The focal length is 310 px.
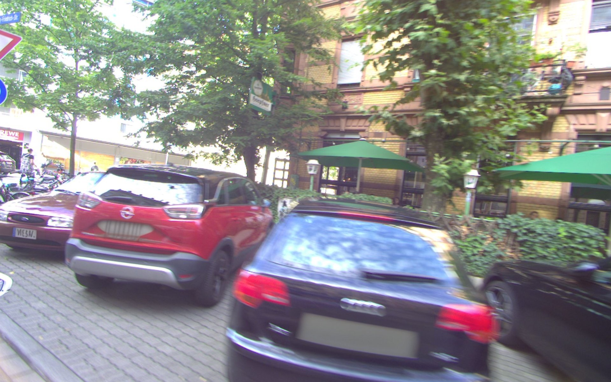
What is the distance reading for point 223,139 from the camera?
32.0ft

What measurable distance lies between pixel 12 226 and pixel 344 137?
10.4 m

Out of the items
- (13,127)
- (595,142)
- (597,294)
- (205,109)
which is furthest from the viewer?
(13,127)

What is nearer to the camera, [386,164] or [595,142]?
[595,142]

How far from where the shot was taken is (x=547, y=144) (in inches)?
357

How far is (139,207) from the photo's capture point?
10.7 ft

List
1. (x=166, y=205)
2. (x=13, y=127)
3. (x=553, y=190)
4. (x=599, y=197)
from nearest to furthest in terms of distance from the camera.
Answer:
1. (x=166, y=205)
2. (x=553, y=190)
3. (x=599, y=197)
4. (x=13, y=127)

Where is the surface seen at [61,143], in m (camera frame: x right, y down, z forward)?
(-21.46, -4.70, 27.42)

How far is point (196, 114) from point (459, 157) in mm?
6485

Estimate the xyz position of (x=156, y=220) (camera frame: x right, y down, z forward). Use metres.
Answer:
(-1.55, 0.21, 3.22)

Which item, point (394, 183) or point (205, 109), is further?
point (394, 183)

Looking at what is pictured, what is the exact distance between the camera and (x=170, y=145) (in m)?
10.1

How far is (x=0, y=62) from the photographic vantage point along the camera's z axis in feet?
18.6

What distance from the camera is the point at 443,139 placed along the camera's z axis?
777cm

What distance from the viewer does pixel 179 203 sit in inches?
133

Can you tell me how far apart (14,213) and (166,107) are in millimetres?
4266

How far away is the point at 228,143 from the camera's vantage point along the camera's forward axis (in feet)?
27.5

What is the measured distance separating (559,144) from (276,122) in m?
8.10

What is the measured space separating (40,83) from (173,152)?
621cm

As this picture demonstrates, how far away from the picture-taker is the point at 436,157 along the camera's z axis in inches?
310

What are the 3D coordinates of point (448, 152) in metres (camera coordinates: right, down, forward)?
(3.37, -1.07, 7.49)

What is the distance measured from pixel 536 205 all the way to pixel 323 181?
284 inches
